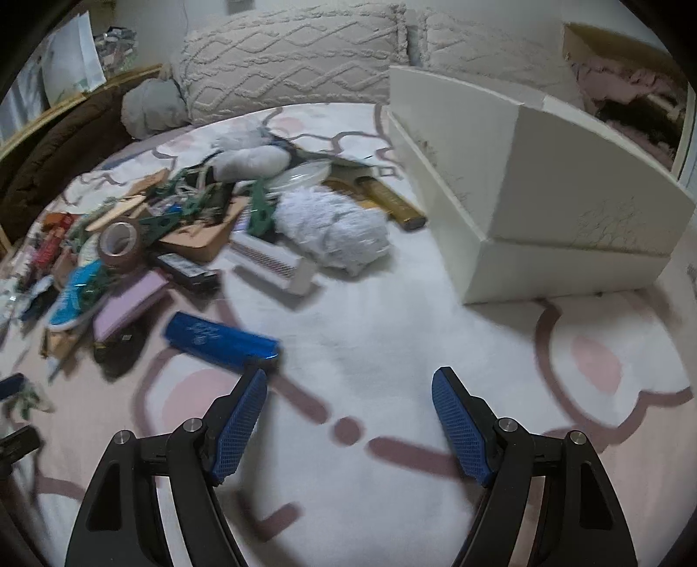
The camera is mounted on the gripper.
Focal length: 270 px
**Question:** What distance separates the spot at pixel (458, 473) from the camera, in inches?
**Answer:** 3.5

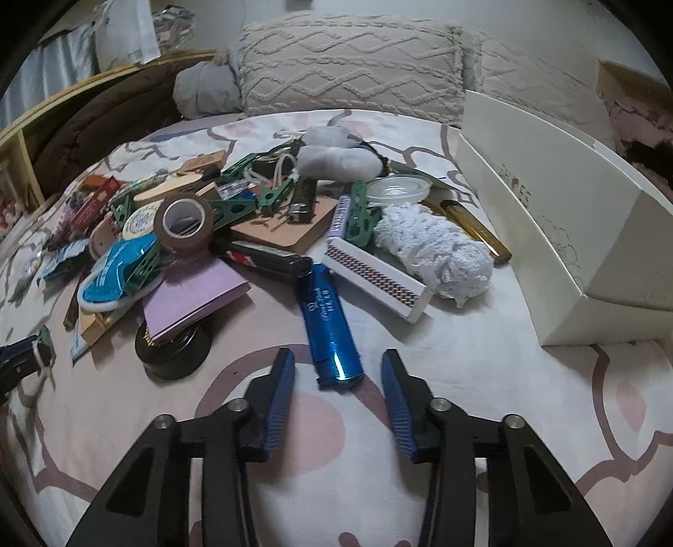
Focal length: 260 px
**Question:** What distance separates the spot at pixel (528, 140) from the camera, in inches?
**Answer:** 5.3

